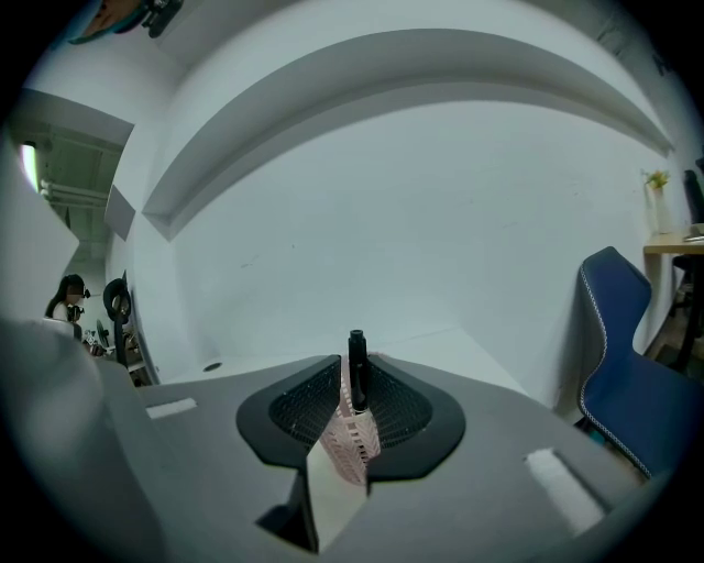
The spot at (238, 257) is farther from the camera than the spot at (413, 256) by 111 millimetres.
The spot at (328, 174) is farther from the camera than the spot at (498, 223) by 84 millimetres.
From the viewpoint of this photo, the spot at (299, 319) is 415 millimetres away.
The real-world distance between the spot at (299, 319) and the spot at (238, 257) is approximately 282 millimetres.
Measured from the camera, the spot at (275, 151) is 415 millimetres away.
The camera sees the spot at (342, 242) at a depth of 380 millimetres.
